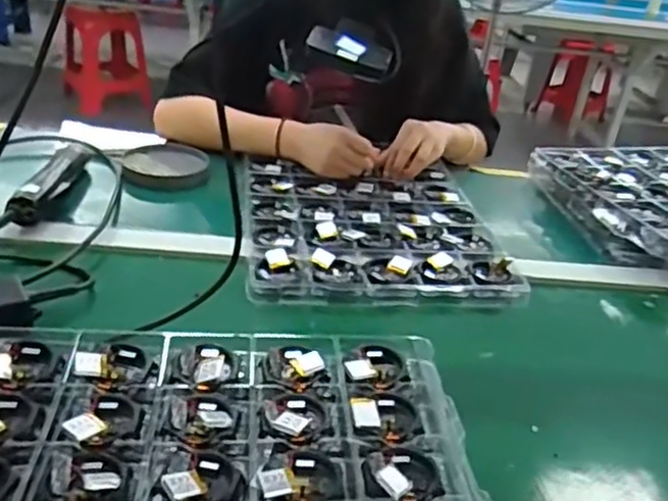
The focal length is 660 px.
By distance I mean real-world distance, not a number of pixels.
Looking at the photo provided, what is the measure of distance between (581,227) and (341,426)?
538mm

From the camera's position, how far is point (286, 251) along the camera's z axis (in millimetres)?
730

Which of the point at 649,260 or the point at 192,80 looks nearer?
the point at 649,260

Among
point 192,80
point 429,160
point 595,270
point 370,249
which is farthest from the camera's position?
point 192,80

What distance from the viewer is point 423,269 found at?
732 mm

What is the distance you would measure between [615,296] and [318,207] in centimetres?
38.8

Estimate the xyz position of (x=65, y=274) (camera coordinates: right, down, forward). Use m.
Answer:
(-0.265, 0.025, 0.664)

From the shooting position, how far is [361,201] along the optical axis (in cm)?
87.9

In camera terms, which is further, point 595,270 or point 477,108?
point 477,108

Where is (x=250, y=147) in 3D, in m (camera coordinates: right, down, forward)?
(-0.122, -0.149, 0.982)

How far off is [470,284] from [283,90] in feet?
1.69

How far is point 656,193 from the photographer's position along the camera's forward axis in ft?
2.98

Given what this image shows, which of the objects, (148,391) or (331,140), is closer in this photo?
(148,391)

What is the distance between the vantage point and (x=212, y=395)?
0.51 meters

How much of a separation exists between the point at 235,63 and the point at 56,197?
40.2 centimetres

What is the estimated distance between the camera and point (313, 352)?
21.44 inches

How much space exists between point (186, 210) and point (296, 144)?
0.18 metres

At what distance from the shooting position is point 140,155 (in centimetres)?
91.2

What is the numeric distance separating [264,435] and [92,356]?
0.15 metres

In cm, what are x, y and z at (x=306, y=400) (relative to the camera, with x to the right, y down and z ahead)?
(-2.1, 11.5, 50.7)

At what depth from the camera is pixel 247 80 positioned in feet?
3.50

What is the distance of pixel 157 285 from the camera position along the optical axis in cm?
70.3

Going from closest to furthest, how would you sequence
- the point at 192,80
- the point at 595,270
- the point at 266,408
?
the point at 266,408, the point at 595,270, the point at 192,80
